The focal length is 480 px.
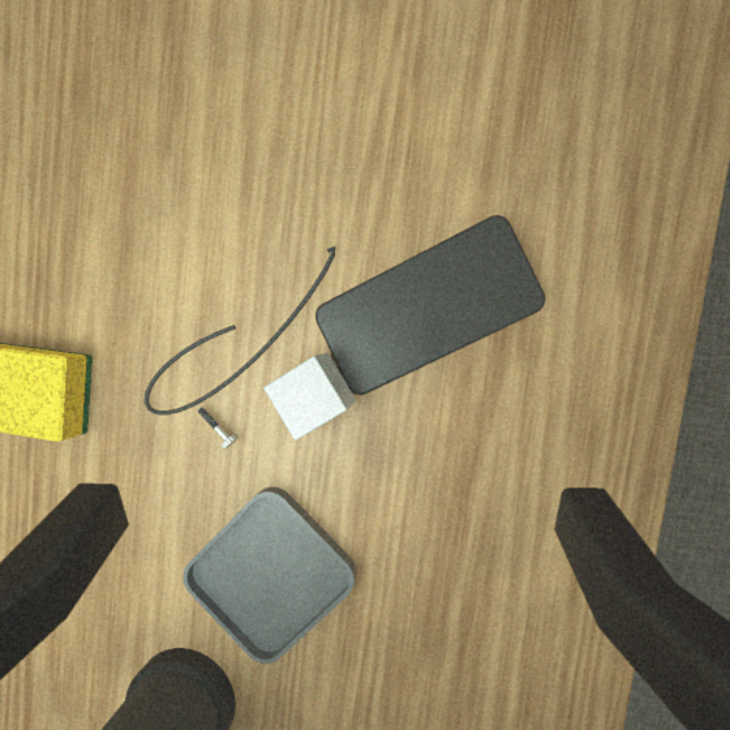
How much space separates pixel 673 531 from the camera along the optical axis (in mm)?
968

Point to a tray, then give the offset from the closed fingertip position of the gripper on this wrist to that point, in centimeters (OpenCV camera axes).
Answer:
[270, 575], offset (-7.0, 13.7, 27.8)

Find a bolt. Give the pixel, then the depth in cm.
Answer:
(218, 429), 37.8 cm

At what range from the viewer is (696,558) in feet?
3.165

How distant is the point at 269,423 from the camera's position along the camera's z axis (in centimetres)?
38.2

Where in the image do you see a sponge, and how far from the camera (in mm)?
(44, 393), 373 mm

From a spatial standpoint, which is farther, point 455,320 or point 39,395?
point 39,395

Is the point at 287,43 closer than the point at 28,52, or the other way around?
the point at 287,43

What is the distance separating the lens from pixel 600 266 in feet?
1.113

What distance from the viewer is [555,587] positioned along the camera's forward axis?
359 millimetres

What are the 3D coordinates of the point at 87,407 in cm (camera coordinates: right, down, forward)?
(-23.1, 3.5, 40.1)

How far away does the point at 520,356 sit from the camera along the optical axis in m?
0.351

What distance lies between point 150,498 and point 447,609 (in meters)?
0.257

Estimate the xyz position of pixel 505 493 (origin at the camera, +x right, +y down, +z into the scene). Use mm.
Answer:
(105, 96, 360)

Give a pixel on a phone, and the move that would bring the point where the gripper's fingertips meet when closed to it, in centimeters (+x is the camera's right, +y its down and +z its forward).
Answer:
(430,305), offset (5.4, -7.6, 24.0)

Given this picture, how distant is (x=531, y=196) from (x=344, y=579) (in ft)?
1.056

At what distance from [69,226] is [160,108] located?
0.398 feet

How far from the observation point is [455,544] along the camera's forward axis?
36.8 centimetres

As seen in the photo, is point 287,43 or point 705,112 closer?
point 705,112

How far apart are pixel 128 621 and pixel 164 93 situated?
437mm

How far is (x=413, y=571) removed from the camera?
0.374 metres

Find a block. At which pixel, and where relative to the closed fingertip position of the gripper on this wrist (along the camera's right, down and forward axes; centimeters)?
(310, 395), offset (-3.1, -1.2, 22.1)
